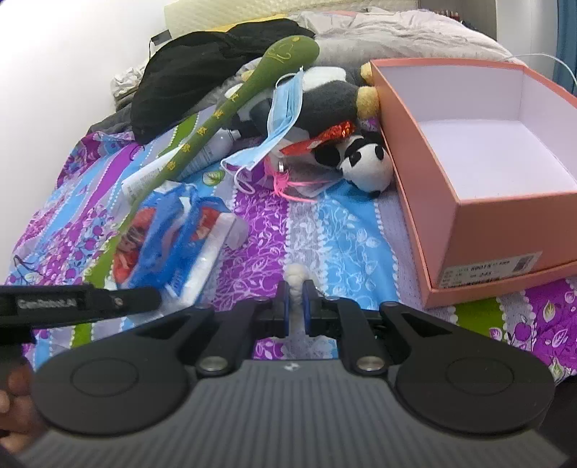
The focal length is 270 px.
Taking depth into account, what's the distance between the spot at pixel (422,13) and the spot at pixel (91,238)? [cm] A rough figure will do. approx. 151 centimetres
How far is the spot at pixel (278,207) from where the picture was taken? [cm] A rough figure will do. approx. 33 centimetres
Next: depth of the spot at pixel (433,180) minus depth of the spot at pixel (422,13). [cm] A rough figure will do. approx. -72 centimetres
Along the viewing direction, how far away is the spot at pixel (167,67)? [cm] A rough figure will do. approx. 57 centimetres
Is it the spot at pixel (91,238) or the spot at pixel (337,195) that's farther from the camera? the spot at pixel (91,238)
